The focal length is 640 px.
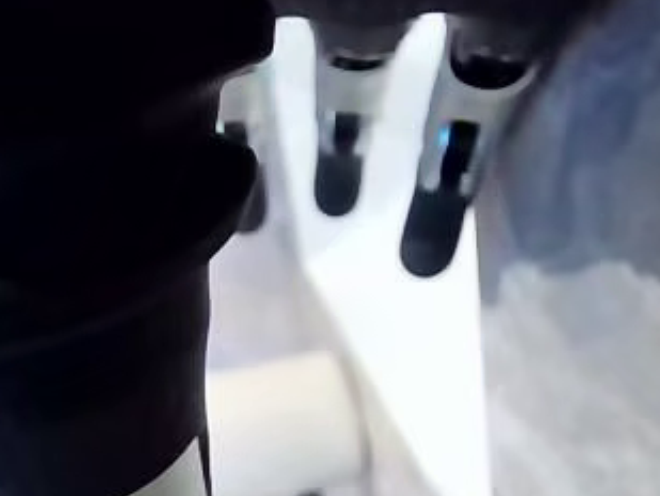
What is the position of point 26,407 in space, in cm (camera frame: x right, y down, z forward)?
(-3.3, 1.7, 6.8)

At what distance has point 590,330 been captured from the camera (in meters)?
0.15

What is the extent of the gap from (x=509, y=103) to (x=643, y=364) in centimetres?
6.2

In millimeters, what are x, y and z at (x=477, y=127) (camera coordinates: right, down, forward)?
(31, -25, 138)

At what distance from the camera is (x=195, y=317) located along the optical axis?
7.8cm

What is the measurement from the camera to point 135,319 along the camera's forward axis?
0.225 feet

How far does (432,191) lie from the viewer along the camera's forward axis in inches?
6.06

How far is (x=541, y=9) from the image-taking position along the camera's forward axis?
0.10 meters

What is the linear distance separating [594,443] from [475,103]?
90 millimetres

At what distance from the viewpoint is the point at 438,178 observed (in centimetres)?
15.0

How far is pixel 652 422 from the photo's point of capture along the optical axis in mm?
138

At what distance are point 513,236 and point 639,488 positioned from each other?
6.6 cm

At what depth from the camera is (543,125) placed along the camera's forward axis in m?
0.14

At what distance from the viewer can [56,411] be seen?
0.07m

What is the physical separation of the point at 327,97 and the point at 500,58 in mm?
41

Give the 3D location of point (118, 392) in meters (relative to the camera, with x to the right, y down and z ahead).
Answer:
(-0.024, 0.017, 0.073)
